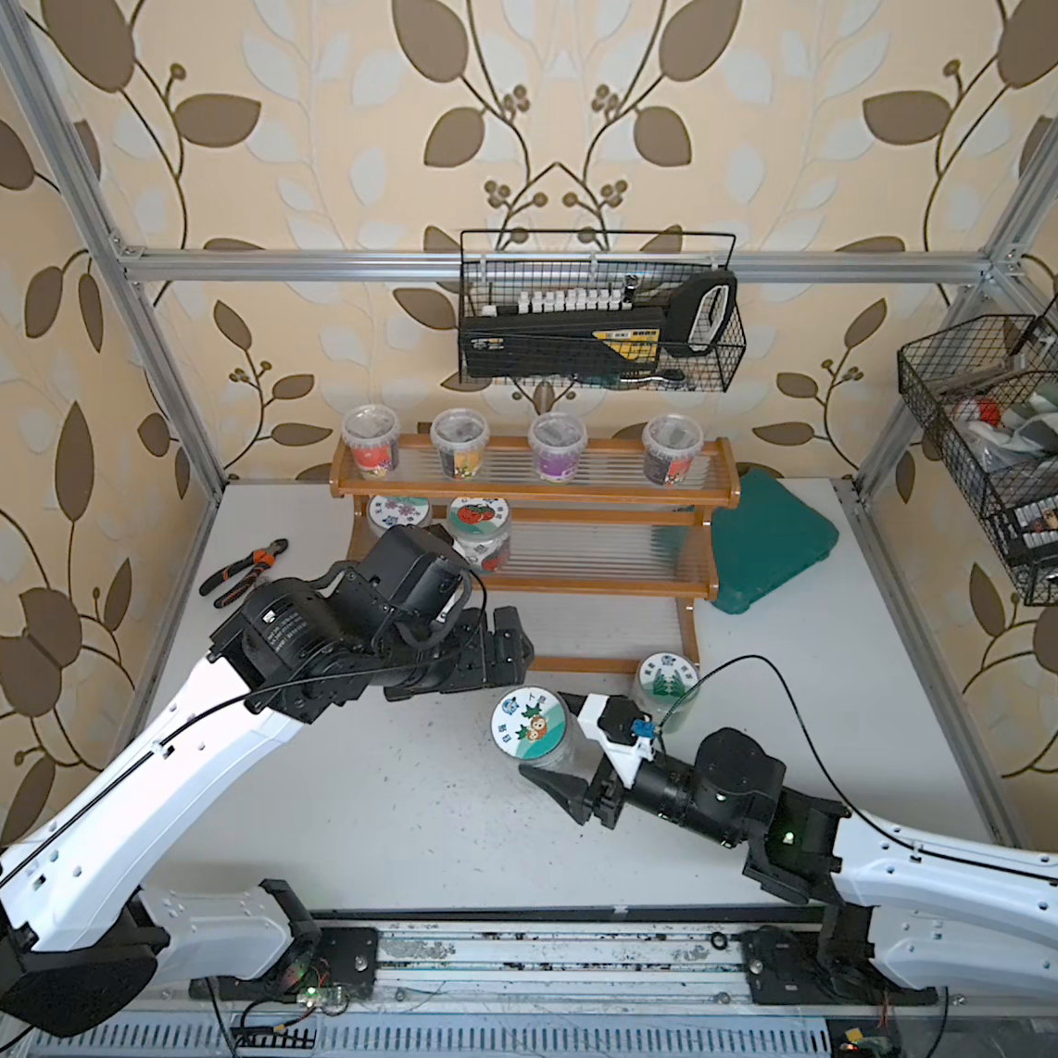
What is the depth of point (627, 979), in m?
0.749
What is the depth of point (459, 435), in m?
0.804
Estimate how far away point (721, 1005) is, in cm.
73.0
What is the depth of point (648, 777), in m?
0.627
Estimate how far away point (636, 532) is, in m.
1.163
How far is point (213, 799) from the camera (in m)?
0.420
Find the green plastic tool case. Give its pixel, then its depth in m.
(763, 539), 0.764 m
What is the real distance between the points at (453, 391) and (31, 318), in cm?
57.1
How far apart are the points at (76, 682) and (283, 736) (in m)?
0.619
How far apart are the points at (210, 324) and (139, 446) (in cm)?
21.4
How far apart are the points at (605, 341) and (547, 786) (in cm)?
52.2
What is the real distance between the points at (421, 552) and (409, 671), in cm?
10.7
